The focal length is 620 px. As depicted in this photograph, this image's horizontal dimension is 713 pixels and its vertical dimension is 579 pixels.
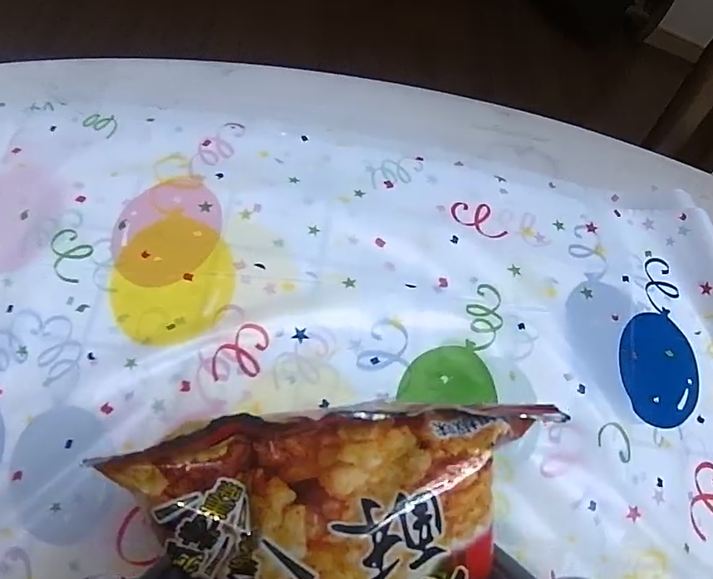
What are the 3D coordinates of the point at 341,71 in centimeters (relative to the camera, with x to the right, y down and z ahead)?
(-3.2, -49.7, 133.9)

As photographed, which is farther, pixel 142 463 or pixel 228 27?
pixel 228 27

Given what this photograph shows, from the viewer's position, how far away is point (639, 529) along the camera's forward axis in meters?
0.198

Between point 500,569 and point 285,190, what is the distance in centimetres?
16.9

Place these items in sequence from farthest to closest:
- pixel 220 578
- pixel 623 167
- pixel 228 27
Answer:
pixel 228 27, pixel 623 167, pixel 220 578

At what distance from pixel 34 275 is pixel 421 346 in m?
0.145

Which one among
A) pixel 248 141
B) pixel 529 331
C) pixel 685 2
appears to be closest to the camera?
pixel 529 331

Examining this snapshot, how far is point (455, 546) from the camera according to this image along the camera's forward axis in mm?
116

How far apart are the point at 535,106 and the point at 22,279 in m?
1.381

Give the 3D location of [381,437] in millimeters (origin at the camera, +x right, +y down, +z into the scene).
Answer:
(5, 30, 123)

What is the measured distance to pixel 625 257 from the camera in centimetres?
25.9

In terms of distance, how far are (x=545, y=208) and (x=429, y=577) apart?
7.48 inches

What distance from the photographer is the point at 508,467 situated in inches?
7.92

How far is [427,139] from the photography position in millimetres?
271

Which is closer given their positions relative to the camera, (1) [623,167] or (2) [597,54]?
(1) [623,167]

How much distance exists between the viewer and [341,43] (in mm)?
1390

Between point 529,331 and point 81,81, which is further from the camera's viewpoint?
point 81,81

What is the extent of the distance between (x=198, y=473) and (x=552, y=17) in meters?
1.813

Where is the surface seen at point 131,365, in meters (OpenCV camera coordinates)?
(-0.075, 0.024, 0.197)

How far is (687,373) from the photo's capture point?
0.772ft

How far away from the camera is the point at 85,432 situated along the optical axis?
183 mm

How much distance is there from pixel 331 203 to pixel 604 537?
0.162 meters

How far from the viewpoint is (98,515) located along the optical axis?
0.560 ft
